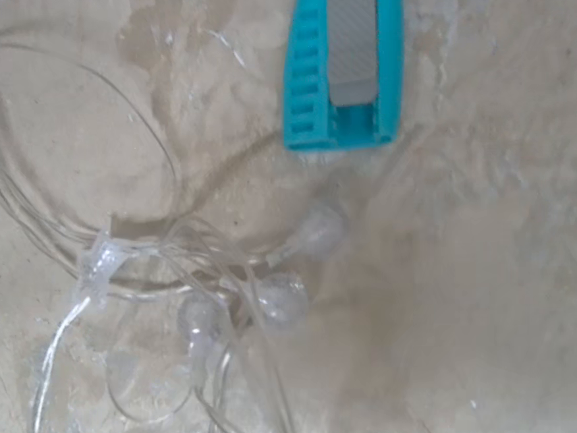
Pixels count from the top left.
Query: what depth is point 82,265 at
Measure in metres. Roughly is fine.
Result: 0.16
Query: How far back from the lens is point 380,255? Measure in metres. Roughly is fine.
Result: 0.14
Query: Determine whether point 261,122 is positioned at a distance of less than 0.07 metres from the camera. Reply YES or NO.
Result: NO
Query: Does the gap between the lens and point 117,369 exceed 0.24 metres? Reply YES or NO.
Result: NO
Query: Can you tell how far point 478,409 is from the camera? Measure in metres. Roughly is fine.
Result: 0.13
